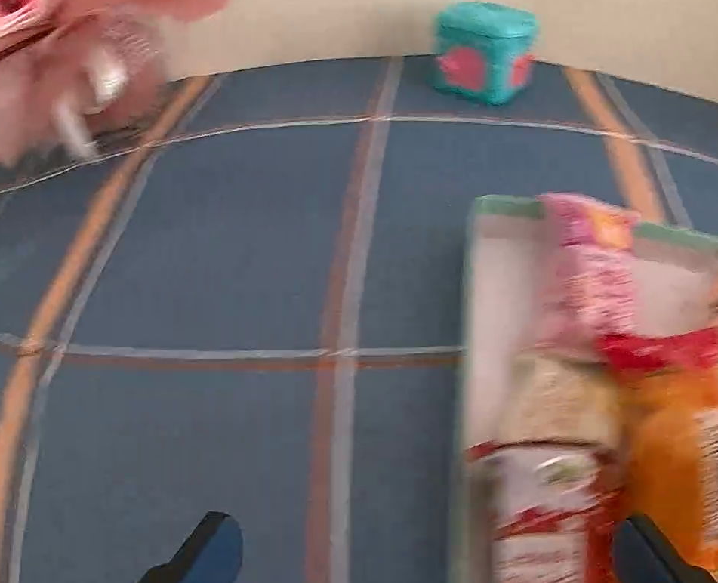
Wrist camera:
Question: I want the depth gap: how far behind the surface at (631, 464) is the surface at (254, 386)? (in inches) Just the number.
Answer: 3.8

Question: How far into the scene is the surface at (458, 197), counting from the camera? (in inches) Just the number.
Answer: 12.0

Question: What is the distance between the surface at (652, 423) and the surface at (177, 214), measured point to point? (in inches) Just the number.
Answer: 12.8

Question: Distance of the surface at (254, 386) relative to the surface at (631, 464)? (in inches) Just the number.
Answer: 7.0

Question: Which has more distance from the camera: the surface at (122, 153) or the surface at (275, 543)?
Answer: surface at (122, 153)

